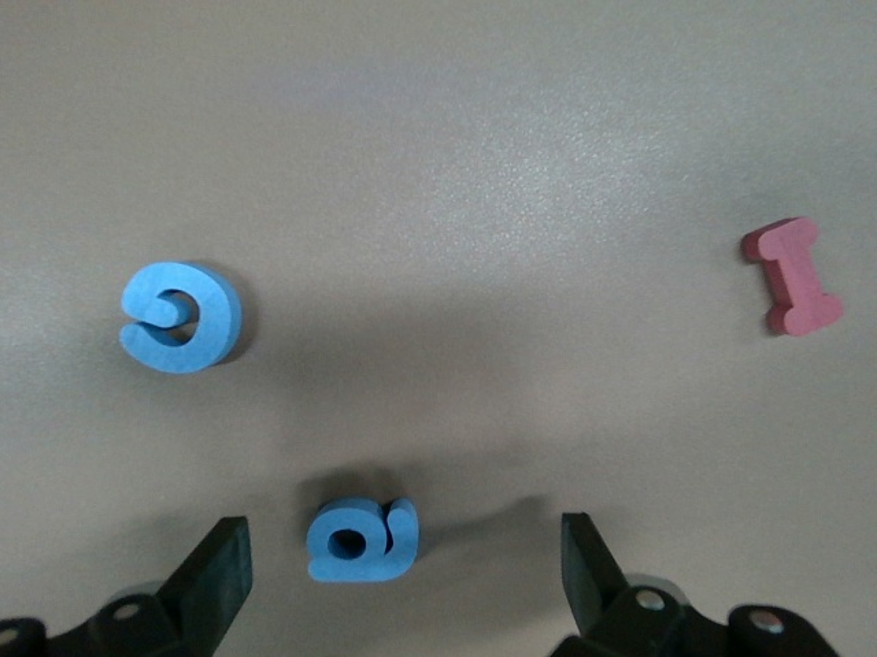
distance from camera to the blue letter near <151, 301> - 0.15 metres
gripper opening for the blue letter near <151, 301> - 0.03 metres
